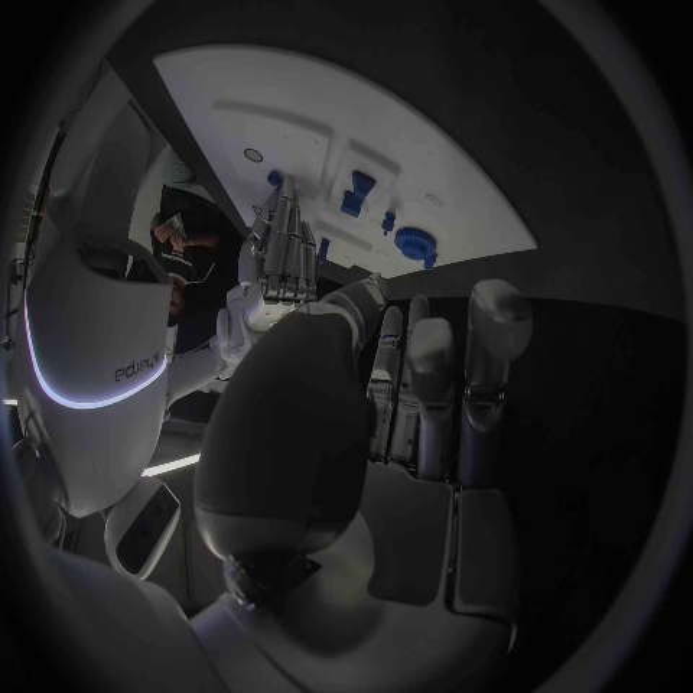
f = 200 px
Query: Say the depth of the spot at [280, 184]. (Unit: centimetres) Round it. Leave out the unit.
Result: 20
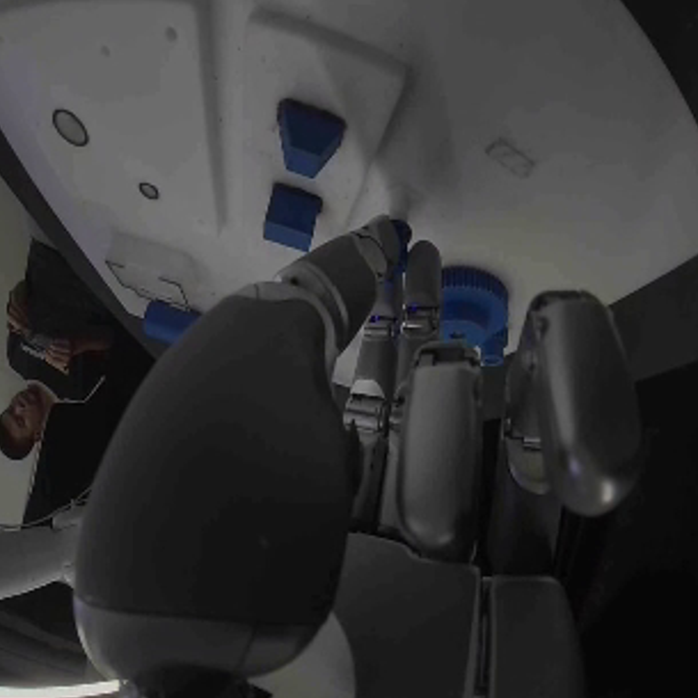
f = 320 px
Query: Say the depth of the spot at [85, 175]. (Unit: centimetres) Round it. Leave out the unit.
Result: 13
